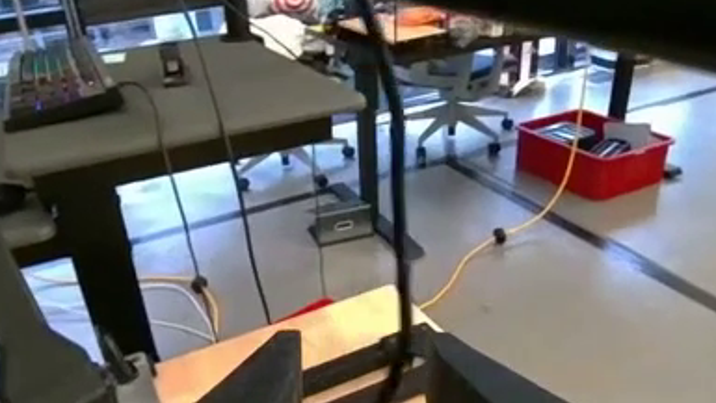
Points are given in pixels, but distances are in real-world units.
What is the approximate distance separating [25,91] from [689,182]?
271.0 centimetres

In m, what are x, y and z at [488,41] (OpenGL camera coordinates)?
(0.435, 0.537, -2.129)

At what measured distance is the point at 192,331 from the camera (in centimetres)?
190.3

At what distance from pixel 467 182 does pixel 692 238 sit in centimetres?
94.2

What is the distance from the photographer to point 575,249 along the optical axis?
7.581 feet

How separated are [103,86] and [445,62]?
8.107ft

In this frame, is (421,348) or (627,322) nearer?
(421,348)

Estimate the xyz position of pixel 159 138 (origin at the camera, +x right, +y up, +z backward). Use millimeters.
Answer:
(-242, 76, -719)

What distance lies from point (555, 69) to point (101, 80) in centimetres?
370.6

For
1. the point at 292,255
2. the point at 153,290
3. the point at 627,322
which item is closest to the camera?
the point at 627,322

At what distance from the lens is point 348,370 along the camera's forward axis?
62.1 cm

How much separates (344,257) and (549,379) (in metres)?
0.907

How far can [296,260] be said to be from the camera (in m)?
2.316

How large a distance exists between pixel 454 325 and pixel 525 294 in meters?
0.304

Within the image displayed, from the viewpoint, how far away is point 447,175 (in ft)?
9.680

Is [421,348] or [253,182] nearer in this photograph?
[421,348]

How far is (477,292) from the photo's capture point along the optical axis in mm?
2095

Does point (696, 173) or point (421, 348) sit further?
point (696, 173)

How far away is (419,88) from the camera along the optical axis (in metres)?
3.482

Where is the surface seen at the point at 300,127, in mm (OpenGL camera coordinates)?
(-77, 96, -792)

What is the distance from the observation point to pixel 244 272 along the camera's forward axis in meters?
2.261

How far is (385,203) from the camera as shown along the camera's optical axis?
269.1 cm

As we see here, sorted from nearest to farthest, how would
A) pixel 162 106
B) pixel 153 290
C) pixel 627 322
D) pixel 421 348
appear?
1. pixel 421 348
2. pixel 162 106
3. pixel 627 322
4. pixel 153 290
